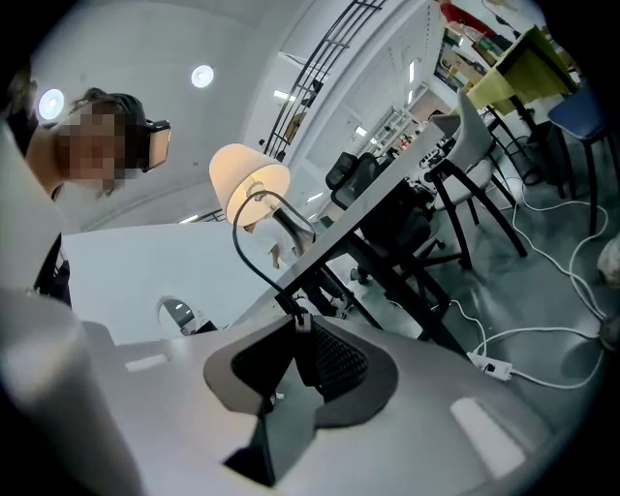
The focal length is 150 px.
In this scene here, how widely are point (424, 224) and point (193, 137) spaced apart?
5235 mm

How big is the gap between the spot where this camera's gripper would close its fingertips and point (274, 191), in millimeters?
394

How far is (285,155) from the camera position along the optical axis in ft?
10.74

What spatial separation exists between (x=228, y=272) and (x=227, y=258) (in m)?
0.23

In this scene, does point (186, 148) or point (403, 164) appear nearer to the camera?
point (403, 164)

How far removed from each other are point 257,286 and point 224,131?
4.53m

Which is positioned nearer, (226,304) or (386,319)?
(386,319)

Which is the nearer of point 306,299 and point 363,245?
point 363,245

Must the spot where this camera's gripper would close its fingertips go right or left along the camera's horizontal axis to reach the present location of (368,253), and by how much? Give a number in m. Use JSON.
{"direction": "right", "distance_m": 0.139}

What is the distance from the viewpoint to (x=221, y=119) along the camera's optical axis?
9.745 ft

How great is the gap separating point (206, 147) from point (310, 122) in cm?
330.1

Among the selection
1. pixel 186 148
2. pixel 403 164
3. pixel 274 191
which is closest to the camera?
pixel 403 164

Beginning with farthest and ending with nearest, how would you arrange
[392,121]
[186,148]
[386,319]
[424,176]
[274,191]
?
[186,148] > [392,121] > [424,176] > [386,319] > [274,191]

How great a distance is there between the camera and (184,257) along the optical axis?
67.96 inches

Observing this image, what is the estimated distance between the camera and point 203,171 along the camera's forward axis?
4.18m

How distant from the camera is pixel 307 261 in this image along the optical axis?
16.7cm

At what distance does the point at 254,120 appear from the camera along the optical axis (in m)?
3.42

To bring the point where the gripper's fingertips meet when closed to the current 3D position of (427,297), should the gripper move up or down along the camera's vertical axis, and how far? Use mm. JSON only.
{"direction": "down", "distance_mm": 246}

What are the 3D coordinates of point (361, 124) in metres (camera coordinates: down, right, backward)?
(-3.121, 1.412, -3.027)

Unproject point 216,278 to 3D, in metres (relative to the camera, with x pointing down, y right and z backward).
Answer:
(0.453, -1.239, -1.808)

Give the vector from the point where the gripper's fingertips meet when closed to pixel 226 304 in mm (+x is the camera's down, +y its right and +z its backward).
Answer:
(713, -1037, -1583)

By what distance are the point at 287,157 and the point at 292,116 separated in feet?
3.38

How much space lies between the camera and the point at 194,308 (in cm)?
148.8

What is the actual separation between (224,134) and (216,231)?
11.468ft

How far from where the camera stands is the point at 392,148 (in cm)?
239.2

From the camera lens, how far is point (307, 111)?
7.882 ft

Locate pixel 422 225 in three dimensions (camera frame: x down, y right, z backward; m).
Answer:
(-0.101, 0.576, -0.618)
